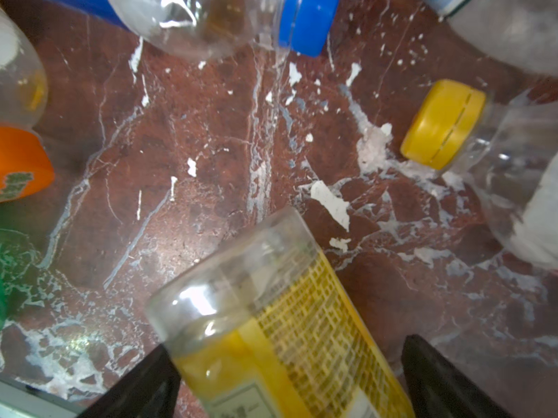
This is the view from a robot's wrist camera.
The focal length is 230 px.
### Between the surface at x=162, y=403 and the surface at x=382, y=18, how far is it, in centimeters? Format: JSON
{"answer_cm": 17.1}

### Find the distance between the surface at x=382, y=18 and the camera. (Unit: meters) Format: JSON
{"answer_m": 0.107}

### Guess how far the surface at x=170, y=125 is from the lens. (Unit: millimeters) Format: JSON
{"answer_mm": 126}

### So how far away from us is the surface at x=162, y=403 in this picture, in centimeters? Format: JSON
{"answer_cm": 8.2}

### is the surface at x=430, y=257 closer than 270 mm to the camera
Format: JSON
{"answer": true}

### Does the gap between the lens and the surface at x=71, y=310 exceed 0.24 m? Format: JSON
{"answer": false}

